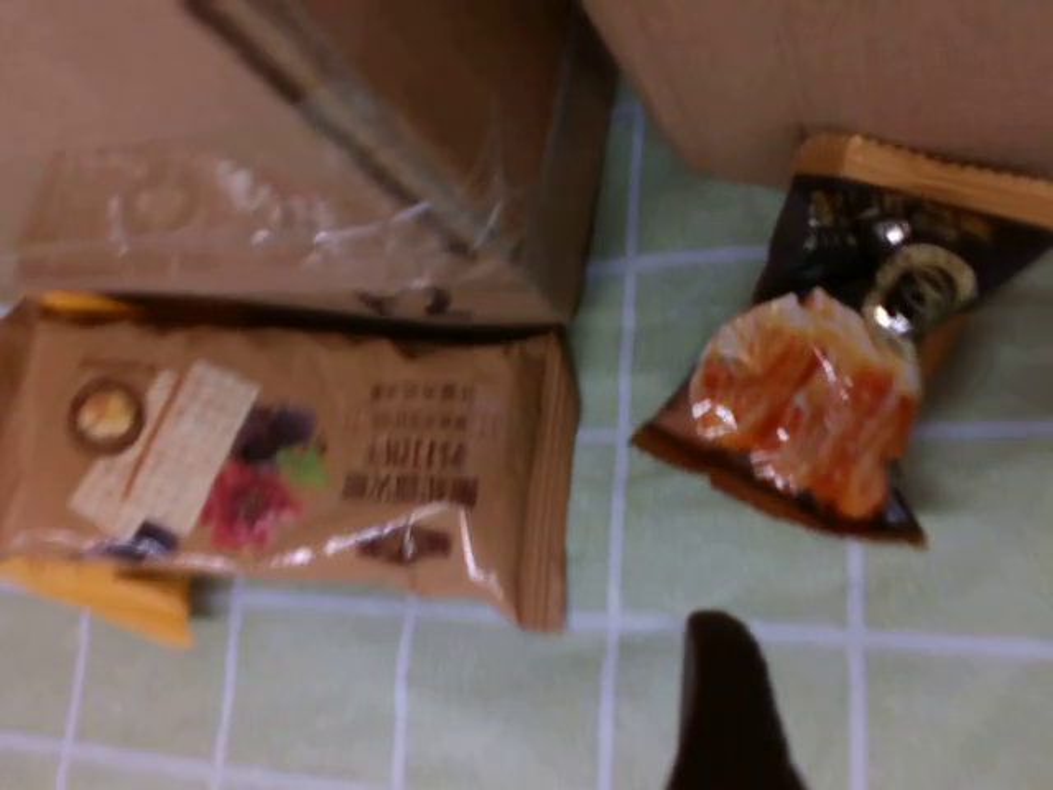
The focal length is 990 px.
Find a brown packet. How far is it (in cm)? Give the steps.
Location: (206, 448)
Edge pixels: (277, 576), (291, 330)
Size in pixels = √((291 − 277)² + (576 − 330)²) = 246 px
True size ≈ 5.5 cm
Distance = focal length × true size / size in pixels = 990 × 5.5 / 246 = 22.1 cm
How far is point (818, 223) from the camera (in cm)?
18.2
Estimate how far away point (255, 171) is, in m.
0.156
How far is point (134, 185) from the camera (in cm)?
17.0
